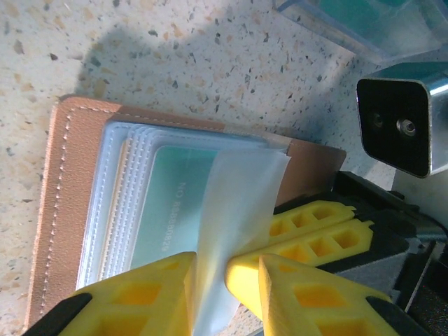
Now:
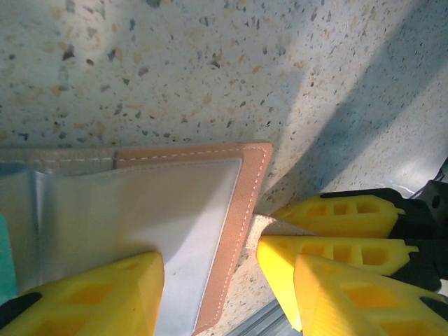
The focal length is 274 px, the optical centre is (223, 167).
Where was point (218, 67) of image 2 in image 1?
[330, 112]
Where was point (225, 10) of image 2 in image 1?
[339, 85]
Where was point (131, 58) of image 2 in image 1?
[305, 101]
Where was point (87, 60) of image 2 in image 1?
[293, 99]
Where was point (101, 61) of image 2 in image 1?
[297, 101]
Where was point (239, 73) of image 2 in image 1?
[336, 116]
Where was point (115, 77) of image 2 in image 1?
[298, 109]
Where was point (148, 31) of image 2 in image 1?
[314, 90]
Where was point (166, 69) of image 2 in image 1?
[313, 109]
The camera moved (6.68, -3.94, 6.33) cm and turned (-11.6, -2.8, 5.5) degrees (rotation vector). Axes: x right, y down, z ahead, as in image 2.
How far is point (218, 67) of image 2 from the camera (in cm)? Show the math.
Match in image 1: (330, 112)
Lens distortion: small
Without the rotation = (330, 112) rotated by (11.6, 2.8, -5.5) degrees = (345, 37)
Shift in x = 345 - 218 = 127 px
Pixels from centre = 345 - 223 = 122 px
Depth = (focal length * move right - pixels from centre * move ahead) / shift = (274 * 6.68 - 122 * 6.33) / 127 = (1830.32 - 772.26) / 127 = 1058.06 / 127 = 8.3 cm
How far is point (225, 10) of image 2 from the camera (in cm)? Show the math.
Match in image 1: (339, 85)
Lens distortion: small
Without the rotation = (339, 85) rotated by (11.6, 2.8, -5.5) degrees = (355, 4)
Shift in x = 355 - 225 = 130 px
Pixels from centre = 355 - 223 = 132 px
Depth = (focal length * move right - pixels from centre * move ahead) / shift = (274 * 6.68 - 132 * 6.33) / 130 = (1830.32 - 835.56) / 130 = 994.76 / 130 = 7.7 cm
